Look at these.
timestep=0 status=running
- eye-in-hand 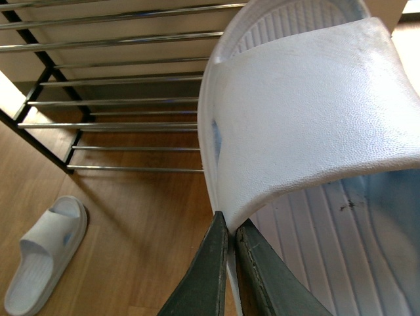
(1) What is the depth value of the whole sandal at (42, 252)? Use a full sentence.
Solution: The camera sees the whole sandal at (42, 252) at a depth of 567 mm.
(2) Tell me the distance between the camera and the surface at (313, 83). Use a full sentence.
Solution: The picture puts the surface at (313, 83) at a depth of 88 mm.
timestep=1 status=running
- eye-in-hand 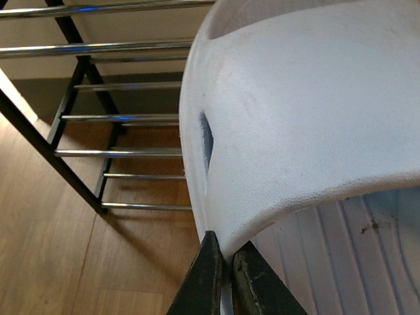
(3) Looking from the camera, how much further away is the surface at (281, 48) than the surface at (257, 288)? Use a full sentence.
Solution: How much farther the surface at (281, 48) is than the surface at (257, 288) from the camera: 28 mm.
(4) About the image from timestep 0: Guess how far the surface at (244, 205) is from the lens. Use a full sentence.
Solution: In camera coordinates, the surface at (244, 205) has a depth of 82 mm.
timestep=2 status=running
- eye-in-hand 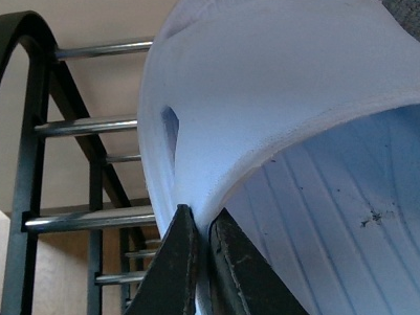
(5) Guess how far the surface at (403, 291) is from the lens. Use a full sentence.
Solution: In camera coordinates, the surface at (403, 291) has a depth of 143 mm.
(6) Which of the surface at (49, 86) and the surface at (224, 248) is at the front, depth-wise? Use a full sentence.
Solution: In the comparison between the surface at (49, 86) and the surface at (224, 248), the closer to the camera is the surface at (224, 248).
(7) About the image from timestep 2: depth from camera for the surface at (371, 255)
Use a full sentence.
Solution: The picture puts the surface at (371, 255) at a depth of 150 mm.
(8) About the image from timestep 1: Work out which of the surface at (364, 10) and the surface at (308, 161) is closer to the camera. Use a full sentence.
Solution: Between the surface at (364, 10) and the surface at (308, 161), the lens is nearest to the surface at (308, 161).
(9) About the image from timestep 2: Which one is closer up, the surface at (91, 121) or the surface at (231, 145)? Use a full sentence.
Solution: Weighing the surface at (91, 121) against the surface at (231, 145) for camera distance, the nearer is the surface at (231, 145).
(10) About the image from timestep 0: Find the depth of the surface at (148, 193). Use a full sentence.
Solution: Seen from the camera, the surface at (148, 193) lies at a depth of 630 mm.
